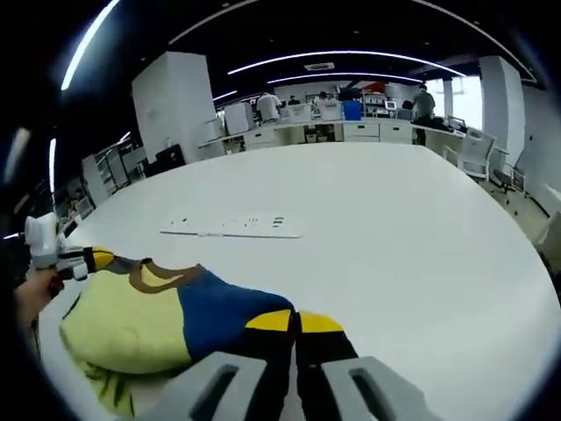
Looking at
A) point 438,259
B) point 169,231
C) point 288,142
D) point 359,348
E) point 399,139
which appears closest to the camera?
point 359,348

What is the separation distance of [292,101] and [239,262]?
6.255 meters

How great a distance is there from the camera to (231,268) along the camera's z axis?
0.676 feet

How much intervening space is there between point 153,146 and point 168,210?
277.9 cm

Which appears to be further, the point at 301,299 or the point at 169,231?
the point at 169,231

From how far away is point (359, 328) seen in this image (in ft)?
0.413

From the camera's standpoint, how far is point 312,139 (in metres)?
4.200

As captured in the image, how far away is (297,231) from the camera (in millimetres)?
247

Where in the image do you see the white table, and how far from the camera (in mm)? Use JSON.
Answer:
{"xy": [394, 246], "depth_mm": 193}

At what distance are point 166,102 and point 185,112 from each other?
358mm

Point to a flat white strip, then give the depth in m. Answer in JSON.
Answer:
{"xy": [232, 228], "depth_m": 0.276}

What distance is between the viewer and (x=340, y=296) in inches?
6.13

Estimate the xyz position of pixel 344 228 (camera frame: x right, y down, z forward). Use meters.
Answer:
(0.070, 0.004, 0.237)

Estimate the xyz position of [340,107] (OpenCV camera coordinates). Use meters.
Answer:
(0.566, -1.337, 1.734)

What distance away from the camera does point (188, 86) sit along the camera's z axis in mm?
1908

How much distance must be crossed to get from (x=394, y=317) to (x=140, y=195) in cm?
96.5

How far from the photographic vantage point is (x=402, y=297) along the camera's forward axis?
0.453ft

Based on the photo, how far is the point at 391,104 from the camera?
3.507 meters

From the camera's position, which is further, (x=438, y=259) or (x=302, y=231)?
(x=302, y=231)

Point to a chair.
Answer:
(473, 151)
